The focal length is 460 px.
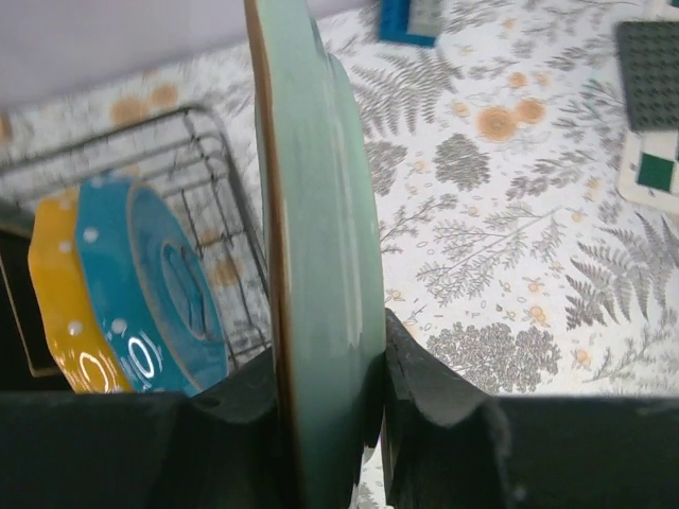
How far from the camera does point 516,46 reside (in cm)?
49.7

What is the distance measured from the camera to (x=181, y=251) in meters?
0.374

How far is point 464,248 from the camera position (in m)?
0.454

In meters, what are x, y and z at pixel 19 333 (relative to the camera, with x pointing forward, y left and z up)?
(0.282, 0.195, -0.048)

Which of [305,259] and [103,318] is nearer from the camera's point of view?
[305,259]

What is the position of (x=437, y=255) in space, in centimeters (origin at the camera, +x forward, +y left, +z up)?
(45.3, -9.8, -0.1)

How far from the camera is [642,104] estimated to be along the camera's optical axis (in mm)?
468

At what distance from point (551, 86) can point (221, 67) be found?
14.10 inches

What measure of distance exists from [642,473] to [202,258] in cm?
45.2

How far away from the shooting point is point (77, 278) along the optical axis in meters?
0.257

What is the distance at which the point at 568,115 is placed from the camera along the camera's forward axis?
1.577ft

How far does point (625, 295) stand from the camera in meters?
0.443

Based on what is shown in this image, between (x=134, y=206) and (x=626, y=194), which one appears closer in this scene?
(x=134, y=206)

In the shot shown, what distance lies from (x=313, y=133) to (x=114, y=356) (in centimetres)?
22.8

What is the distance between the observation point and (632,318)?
1.440ft

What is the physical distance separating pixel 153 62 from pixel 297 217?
1.643 feet

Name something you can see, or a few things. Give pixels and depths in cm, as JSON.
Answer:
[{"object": "black square plate", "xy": [12, 292], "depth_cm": 28.8}, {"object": "yellow plate", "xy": [65, 308], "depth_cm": 25.3}, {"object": "blue white-dotted plate", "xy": [154, 280], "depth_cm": 29.1}, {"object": "pale green plate", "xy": [318, 212], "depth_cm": 7.7}]

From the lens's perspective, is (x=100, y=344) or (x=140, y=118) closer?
(x=100, y=344)
